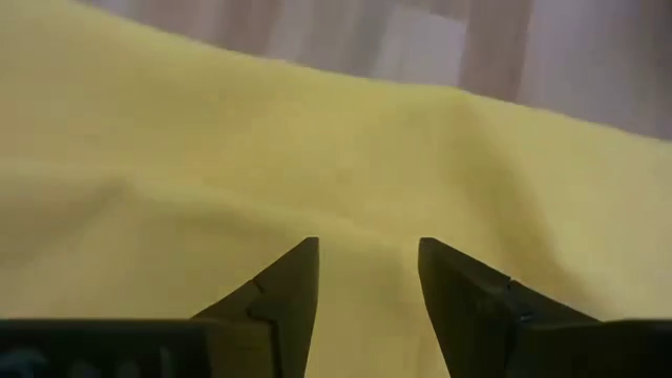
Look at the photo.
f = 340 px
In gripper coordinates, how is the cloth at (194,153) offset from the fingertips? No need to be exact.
Left: 7 cm / up: 2 cm / forward: 5 cm

